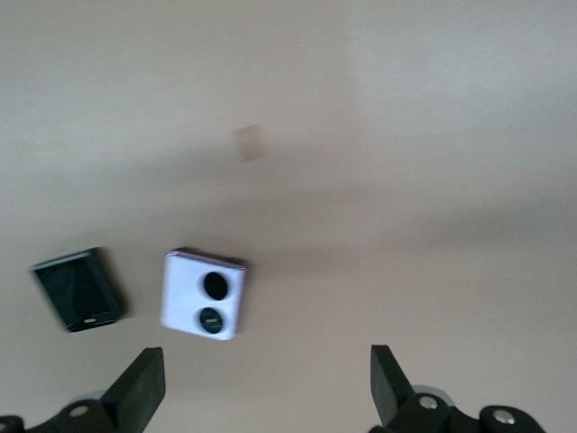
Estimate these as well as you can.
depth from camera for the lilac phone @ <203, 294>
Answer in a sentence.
Looking through the camera, the lilac phone @ <203, 294> is about 34.9 centimeters away.
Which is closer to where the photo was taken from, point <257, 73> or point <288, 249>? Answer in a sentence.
Looking at point <257, 73> and point <288, 249>, what sits nearer the lens is point <257, 73>.
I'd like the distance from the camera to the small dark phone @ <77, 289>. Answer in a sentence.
The picture puts the small dark phone @ <77, 289> at a depth of 36.7 centimeters.
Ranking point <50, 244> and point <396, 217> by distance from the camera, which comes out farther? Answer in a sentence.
From the camera's viewpoint, the farther of point <50, 244> and point <396, 217> is point <50, 244>.
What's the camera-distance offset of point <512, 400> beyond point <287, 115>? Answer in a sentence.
The depth of point <512, 400> minus the depth of point <287, 115> comes out to 5.6 centimeters.
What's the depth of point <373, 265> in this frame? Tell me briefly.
The z-distance from the camera to point <373, 265> is 33.3 centimeters.
